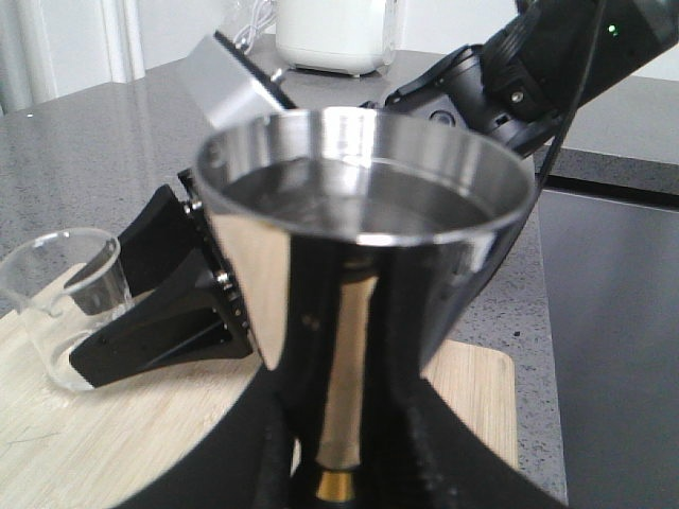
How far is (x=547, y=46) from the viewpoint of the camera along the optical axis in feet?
0.791

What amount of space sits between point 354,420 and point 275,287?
25 millimetres

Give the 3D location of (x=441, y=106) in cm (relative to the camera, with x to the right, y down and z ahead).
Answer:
(5.1, -6.4, 26.4)

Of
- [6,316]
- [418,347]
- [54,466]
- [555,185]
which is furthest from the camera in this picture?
[555,185]

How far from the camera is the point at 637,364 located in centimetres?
69.0

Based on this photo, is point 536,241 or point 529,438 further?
point 536,241

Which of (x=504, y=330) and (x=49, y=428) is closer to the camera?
(x=49, y=428)

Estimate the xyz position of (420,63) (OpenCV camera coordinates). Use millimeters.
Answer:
(169, -357, 1101)

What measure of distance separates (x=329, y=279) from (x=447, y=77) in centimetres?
22.8

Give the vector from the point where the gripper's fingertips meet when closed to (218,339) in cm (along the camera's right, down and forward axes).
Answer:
(-5.5, 1.6, 12.3)

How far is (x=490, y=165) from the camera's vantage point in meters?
0.098

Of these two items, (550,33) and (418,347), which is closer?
(418,347)

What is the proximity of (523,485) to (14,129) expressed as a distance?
0.681 m

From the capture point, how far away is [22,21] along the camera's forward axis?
2.144ft

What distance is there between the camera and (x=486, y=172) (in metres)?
0.099

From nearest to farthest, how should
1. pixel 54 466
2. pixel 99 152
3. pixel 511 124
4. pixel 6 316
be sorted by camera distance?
pixel 54 466 < pixel 511 124 < pixel 6 316 < pixel 99 152

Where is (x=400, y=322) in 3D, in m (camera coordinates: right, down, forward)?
(0.008, 0.011, 0.066)

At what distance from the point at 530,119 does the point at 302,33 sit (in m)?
0.723

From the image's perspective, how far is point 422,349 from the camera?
73 millimetres

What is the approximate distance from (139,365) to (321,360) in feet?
0.645

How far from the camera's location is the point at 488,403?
26.2 cm

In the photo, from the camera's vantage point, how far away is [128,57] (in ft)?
2.678

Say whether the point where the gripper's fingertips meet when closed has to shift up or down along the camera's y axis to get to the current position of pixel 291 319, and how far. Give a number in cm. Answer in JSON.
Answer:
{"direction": "up", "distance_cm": 2.2}

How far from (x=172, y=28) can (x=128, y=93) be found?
23.6 centimetres

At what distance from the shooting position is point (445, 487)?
0.208 feet

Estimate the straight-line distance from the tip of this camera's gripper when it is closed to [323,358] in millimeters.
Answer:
49

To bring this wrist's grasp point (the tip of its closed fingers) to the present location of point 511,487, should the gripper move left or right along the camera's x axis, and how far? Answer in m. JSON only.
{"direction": "right", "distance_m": 0.021}
